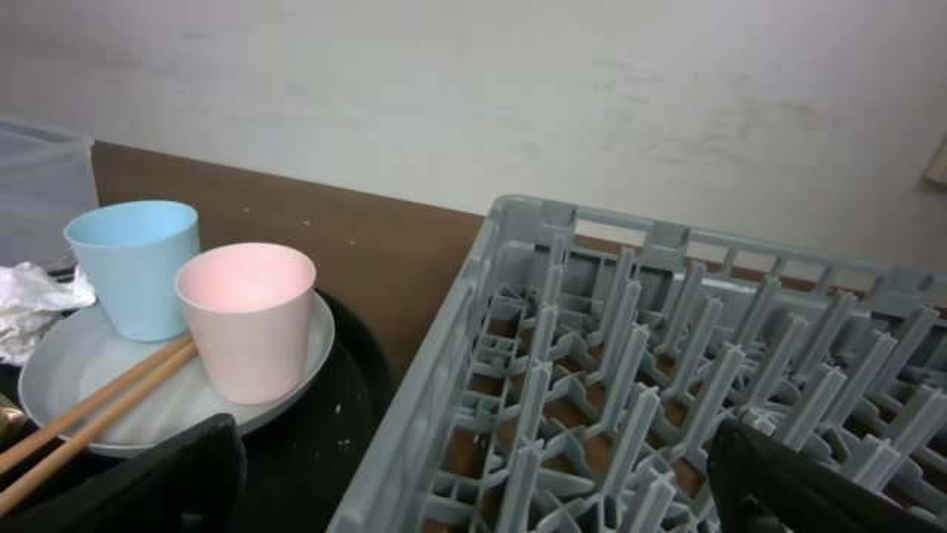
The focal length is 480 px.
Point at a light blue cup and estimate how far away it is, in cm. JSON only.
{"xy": [150, 227], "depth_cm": 35.3}
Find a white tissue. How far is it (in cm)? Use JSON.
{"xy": [37, 298], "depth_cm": 32.1}
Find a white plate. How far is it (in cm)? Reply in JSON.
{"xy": [80, 357], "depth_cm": 32.2}
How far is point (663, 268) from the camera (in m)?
0.421
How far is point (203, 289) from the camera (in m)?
0.288
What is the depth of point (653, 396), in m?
0.228
